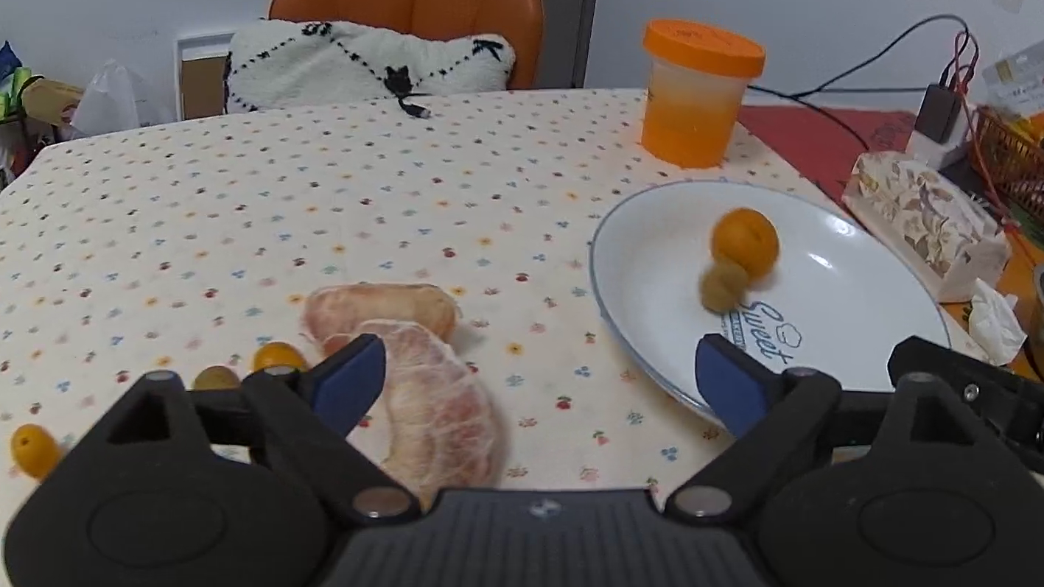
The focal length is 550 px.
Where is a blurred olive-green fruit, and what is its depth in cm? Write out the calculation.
Position in the image: (726, 285)
Opposite edges: (718, 313), (729, 262)
Size in the image = √((729 - 718)² + (313 - 262)²) = 52 px
Physical size ≈ 2.8 cm
Depth = focal length × physical size / size in the image = 550 × 2.8 / 52 = 29.6 cm
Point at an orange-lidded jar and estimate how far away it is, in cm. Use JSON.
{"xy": [697, 92], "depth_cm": 40.9}
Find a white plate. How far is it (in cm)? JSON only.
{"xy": [829, 228], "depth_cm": 32.1}
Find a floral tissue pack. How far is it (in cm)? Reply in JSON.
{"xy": [925, 221], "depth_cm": 32.7}
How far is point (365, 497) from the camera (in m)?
0.060
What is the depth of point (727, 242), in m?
0.297
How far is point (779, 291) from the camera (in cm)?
30.4
